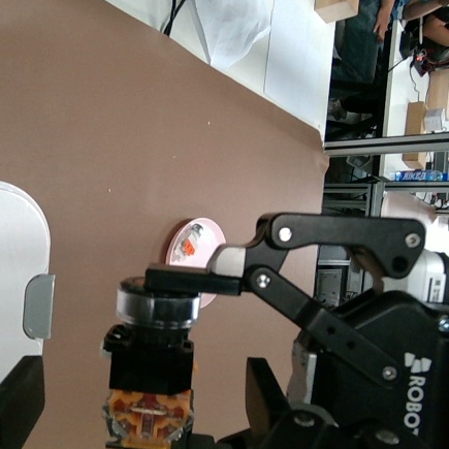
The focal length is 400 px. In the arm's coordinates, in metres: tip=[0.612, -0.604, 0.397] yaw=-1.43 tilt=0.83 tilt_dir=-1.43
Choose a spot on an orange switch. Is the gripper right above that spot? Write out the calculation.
Orange switch: pixel (148, 379)
Spot straight below the gripper: (144, 383)
Error right in the picture ~ -0.007 m
Error up in the picture ~ 0.007 m
Picture right, in the arm's axes = (cos(yaw), sin(yaw)) = (cos(-1.43), sin(-1.43)) = (0.140, -0.990)
Picture up, in the arm's axes = (-sin(yaw), cos(yaw)) = (0.990, 0.140)
Move = error right * picture right + error up * picture up = -0.007 * (0.140, -0.990) + 0.007 * (0.990, 0.140) = (0.006, 0.008) m
Target = tip + move = (0.612, -0.604) + (0.006, 0.008) = (0.618, -0.596) m
Length of the move = sqrt(0.006**2 + 0.008**2) = 0.010 m
Lined up (within 0.02 m)? 0.010 < 0.02, so yes
